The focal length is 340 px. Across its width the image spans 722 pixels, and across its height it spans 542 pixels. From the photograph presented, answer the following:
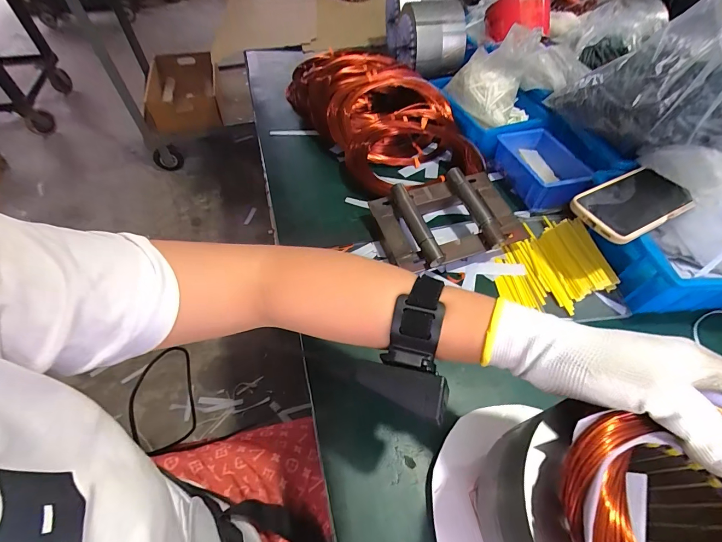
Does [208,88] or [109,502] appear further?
[208,88]

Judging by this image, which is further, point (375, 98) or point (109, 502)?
point (375, 98)

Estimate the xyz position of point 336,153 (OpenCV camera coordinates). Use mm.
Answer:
(-46, -219, 642)

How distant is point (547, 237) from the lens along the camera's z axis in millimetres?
514

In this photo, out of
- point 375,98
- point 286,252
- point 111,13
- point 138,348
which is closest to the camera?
point 138,348

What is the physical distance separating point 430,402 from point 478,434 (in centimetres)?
15.3

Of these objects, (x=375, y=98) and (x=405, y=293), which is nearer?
(x=405, y=293)

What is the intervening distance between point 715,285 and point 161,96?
8.732 feet

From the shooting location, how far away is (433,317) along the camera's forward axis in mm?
245

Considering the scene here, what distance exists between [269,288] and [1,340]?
0.488 feet

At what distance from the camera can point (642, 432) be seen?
189mm

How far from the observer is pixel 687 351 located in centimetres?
20.3

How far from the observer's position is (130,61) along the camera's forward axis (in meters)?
1.96

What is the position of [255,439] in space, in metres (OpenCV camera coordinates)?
(-0.169, 0.269, 0.551)

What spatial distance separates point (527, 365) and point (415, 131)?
1.609 feet

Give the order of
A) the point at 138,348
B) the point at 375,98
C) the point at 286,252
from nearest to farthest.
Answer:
the point at 138,348 → the point at 286,252 → the point at 375,98

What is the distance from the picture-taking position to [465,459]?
34.3cm

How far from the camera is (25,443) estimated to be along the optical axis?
17.1cm

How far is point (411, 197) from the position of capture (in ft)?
1.69

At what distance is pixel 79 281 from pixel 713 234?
0.61 meters

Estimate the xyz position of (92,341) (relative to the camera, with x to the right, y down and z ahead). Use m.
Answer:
(-0.157, 0.041, 0.202)

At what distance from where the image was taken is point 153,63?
1990 mm

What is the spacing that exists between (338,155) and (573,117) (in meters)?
0.40
